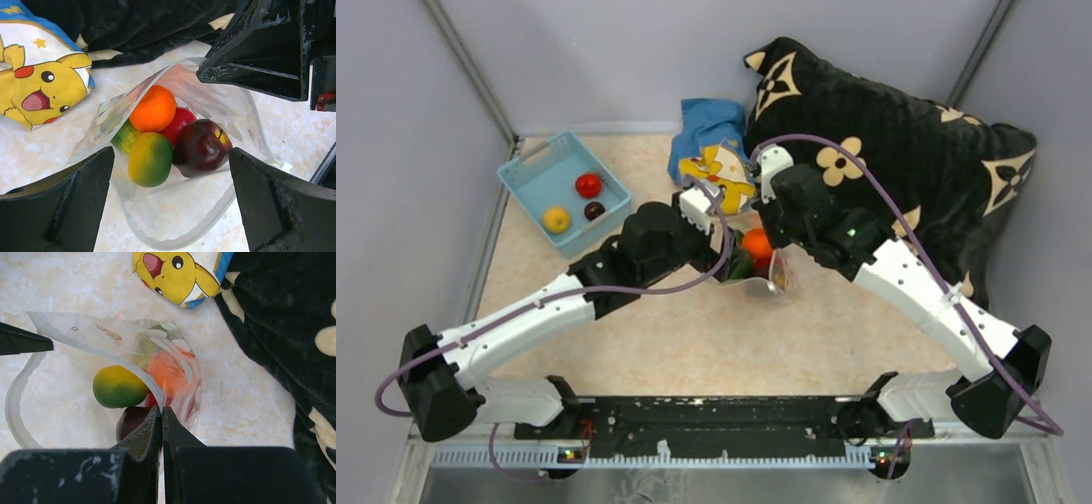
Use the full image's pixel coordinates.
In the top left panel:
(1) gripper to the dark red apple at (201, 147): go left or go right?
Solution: Right for the dark red apple at (201, 147).
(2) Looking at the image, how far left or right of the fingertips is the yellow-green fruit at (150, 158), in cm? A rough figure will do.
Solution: 3 cm to the left.
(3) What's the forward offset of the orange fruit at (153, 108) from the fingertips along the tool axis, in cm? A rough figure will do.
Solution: Close to 12 cm.
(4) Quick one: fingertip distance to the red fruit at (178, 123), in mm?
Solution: That's about 154 mm.
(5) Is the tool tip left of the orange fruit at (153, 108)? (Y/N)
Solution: N
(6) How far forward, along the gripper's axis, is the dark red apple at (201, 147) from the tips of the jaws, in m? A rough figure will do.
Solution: Estimated 0.06 m.
